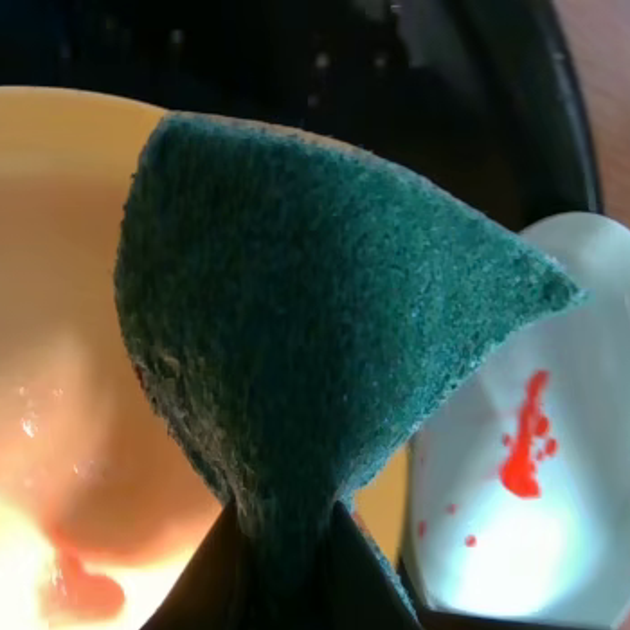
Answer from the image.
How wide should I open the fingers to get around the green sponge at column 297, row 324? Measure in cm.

5.4 centimetres

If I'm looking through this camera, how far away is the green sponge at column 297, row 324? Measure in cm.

7.6 centimetres

